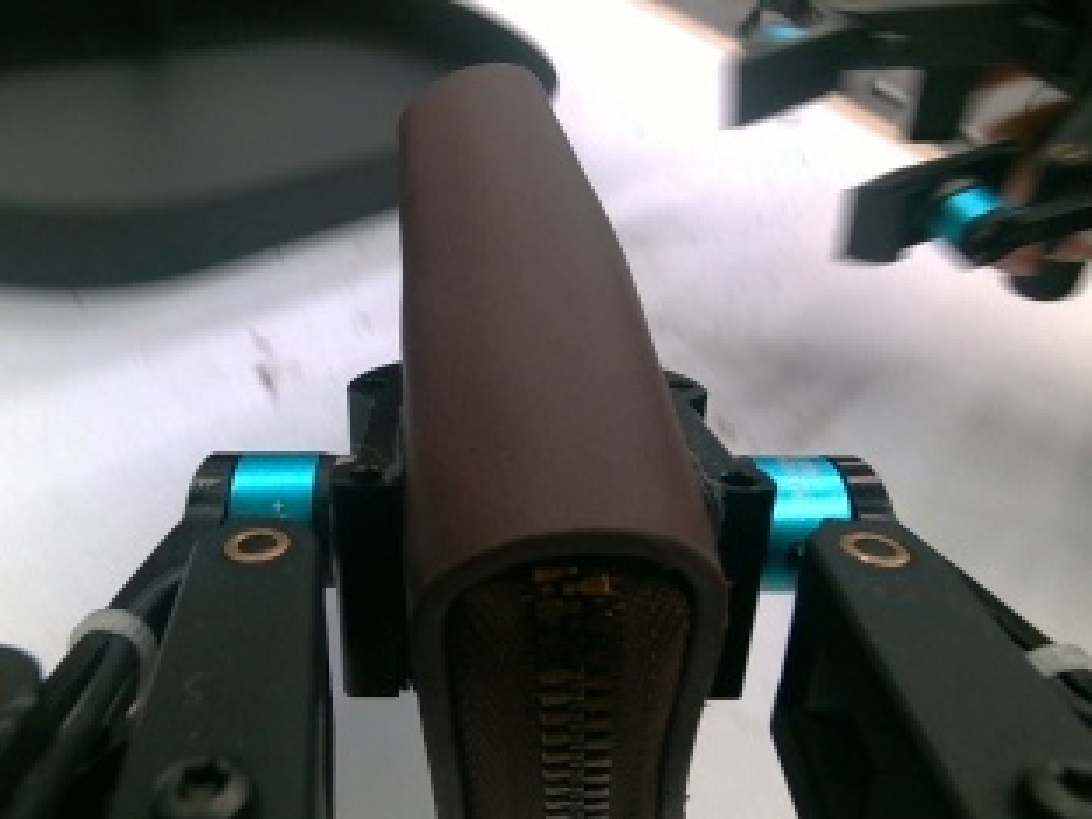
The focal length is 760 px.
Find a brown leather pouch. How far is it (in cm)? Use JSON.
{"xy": [561, 568], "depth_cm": 7.0}
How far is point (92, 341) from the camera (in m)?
0.205
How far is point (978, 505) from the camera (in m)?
0.254
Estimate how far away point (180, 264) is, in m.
0.225
